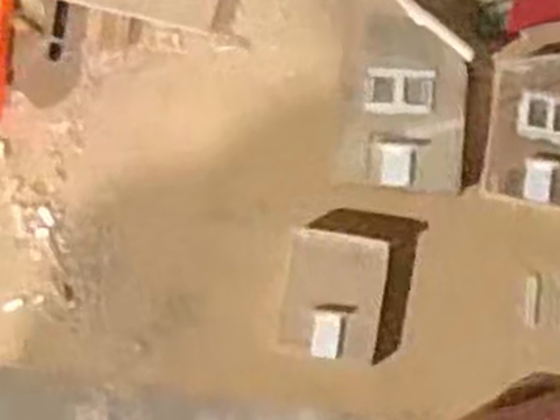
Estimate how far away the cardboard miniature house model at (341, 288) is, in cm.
60.6
